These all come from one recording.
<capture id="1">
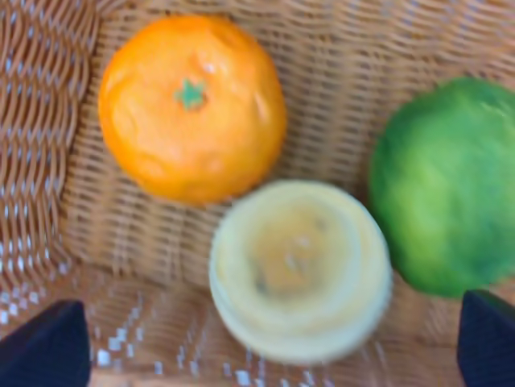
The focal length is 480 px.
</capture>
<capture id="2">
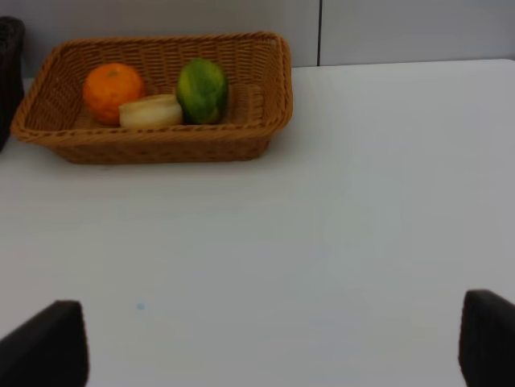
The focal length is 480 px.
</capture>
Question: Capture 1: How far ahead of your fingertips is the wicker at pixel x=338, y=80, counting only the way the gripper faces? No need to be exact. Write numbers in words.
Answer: Thirteen centimetres.

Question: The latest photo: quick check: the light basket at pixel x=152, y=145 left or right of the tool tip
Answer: Left.

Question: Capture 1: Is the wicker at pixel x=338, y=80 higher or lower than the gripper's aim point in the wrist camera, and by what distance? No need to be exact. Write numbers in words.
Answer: Four centimetres up.

